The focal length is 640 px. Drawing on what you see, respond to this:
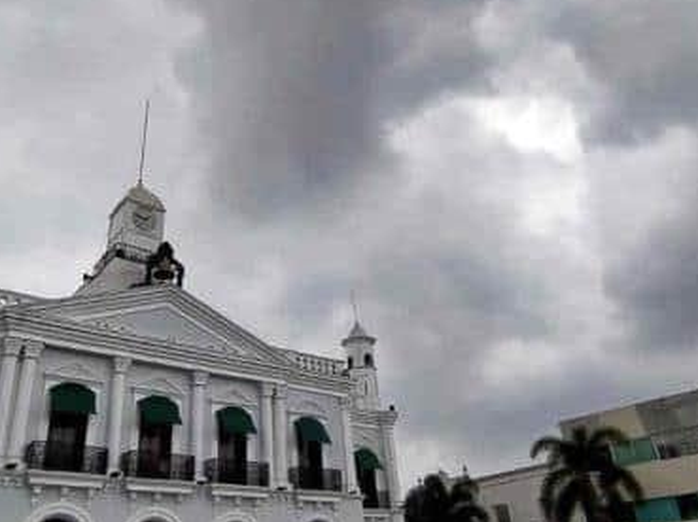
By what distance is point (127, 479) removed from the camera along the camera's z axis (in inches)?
717

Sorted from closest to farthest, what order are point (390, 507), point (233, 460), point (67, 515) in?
point (67, 515), point (233, 460), point (390, 507)

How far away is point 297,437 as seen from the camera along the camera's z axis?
77.9 ft

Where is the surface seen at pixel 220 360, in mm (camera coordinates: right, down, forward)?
(-4547, 3459, 21943)

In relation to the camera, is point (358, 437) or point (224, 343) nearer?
point (224, 343)

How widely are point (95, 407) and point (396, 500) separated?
1349cm

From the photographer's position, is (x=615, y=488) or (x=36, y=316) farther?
(x=615, y=488)

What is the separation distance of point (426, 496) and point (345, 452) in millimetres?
13369

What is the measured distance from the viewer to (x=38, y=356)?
1804 cm

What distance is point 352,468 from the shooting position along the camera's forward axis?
80.6 feet

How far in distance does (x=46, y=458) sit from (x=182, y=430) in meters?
4.31

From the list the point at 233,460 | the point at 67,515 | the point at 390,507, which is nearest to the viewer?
the point at 67,515

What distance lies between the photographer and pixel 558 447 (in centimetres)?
2878

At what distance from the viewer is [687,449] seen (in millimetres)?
29147

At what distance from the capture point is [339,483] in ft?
78.4

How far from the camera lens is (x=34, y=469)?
1675 cm

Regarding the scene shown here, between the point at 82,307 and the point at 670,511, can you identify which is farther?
the point at 670,511

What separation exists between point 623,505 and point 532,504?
6.66 m

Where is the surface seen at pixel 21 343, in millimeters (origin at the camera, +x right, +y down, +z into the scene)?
(-9543, 2424, 17793)

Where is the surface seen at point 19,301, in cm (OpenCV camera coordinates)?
(-1027, 131, 1899)

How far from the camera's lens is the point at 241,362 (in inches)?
884

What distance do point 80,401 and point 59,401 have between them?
588 millimetres

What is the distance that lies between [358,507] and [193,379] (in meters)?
7.82
